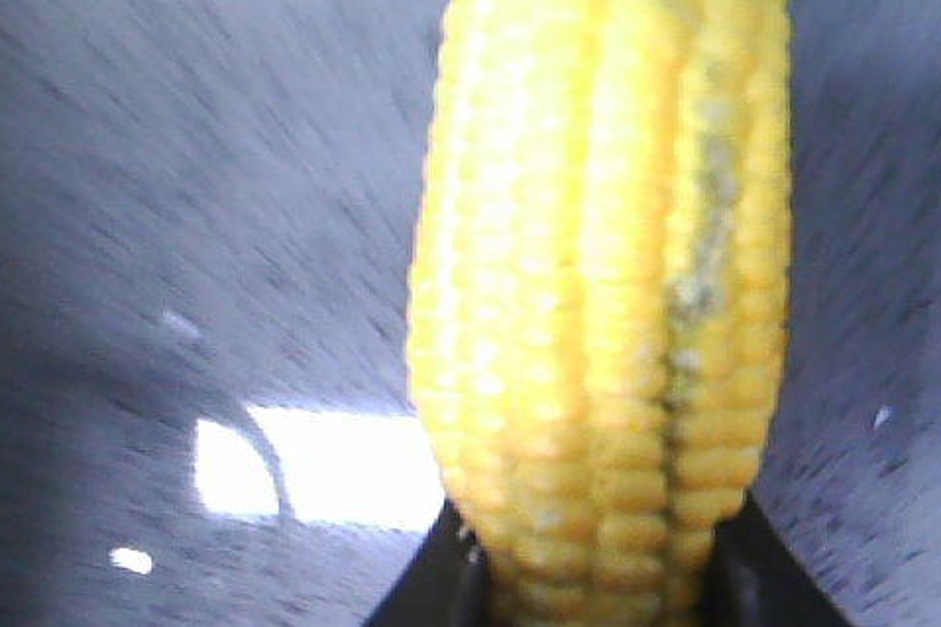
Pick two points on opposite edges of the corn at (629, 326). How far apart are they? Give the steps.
True span ≈ 3.9 cm
Edge pixels: (409, 315), (785, 335)
Span in the image = √((785 - 409)² + (335 - 315)²) = 377 px
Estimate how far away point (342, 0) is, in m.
0.208
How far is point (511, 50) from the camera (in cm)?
9.3
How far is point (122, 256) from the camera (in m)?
0.213
